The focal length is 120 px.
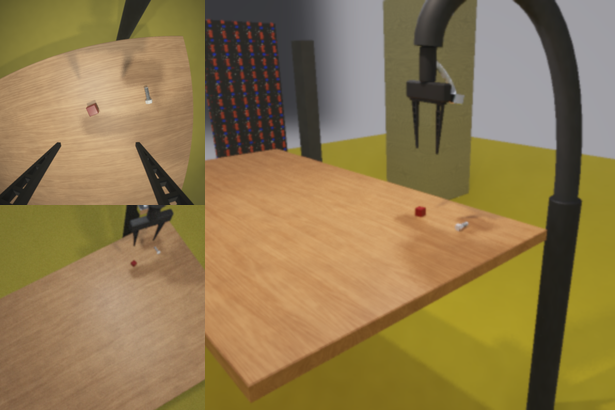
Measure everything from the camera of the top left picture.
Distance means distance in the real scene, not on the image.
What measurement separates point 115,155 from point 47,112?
22.4cm

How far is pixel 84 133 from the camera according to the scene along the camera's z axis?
0.313 meters

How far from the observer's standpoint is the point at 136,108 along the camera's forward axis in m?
0.296

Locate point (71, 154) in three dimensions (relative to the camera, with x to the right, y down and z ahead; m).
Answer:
(-0.091, 0.153, 0.328)

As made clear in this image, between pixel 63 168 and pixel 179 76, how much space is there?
1.443ft

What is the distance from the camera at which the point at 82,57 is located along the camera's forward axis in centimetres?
27.8

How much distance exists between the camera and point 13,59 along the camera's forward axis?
3.341 feet

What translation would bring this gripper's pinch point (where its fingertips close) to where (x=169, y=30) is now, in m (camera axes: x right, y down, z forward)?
(0.665, -0.755, 0.797)

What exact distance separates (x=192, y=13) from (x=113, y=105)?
153.8cm

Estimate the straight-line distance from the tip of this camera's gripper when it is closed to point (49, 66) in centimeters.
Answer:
25.0

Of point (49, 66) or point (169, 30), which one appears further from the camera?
point (169, 30)

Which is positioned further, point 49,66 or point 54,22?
point 54,22

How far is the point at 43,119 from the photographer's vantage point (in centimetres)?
31.1

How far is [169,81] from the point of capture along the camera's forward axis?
0.920 feet

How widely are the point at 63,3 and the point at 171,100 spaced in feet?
4.263

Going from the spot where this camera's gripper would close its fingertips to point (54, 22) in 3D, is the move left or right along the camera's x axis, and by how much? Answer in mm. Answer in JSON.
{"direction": "left", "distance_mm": 460}

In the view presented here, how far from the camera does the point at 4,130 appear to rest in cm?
32.6

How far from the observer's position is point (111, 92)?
29.1 centimetres

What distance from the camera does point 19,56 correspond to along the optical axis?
1.014 meters

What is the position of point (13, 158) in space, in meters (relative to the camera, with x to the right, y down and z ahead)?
(-0.347, 0.217, 0.348)

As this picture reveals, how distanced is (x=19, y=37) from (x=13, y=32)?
142 mm

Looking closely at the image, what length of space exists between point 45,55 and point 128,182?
1.166m

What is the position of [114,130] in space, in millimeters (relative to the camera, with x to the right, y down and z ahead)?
(31, 72, 309)
